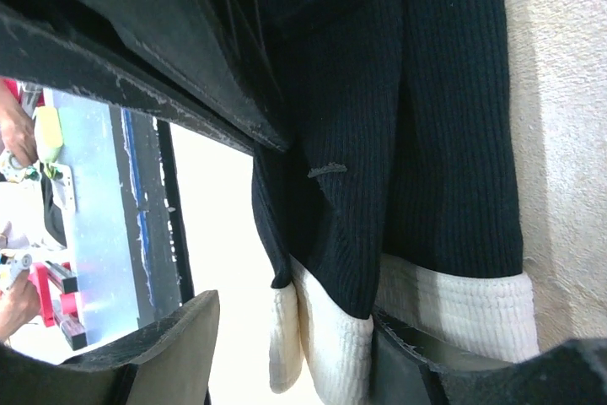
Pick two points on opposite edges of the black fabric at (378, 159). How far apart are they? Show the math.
True span ≈ 7.2 cm
Edges: (255, 159), (512, 159)
Span in the image = 512 − 255 = 257 px
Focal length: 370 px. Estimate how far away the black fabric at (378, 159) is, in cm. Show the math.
Depth = focal length × true span / span in the image = 370 × 7.2 / 257 = 10.4 cm
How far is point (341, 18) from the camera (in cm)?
11.8
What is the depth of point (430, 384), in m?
0.06
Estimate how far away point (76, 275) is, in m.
0.71
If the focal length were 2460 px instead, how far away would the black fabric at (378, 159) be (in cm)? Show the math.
Depth = focal length × true span / span in the image = 2460 × 7.2 / 257 = 68.9 cm
